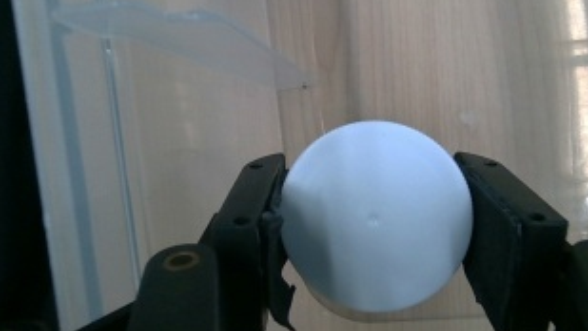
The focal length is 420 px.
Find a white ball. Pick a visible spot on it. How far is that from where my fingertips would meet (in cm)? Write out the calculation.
Where the fingertips would meet: at (366, 180), depth: about 11.2 cm
White ball: at (375, 191), depth: about 8.4 cm
Forward = object depth - fingertip depth = 8.4 - 11.2 = -2.8 cm
Right of the fingertips: about 0.0 cm
Down from the fingertips: about 0.1 cm
Distance = sqrt(forward^2 + right^2 + down^2) = sqrt((-2.8)^2 + 0.0^2 + 0.1^2) = 2.8 cm
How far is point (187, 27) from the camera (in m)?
0.160
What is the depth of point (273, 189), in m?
0.088
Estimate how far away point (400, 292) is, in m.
0.083
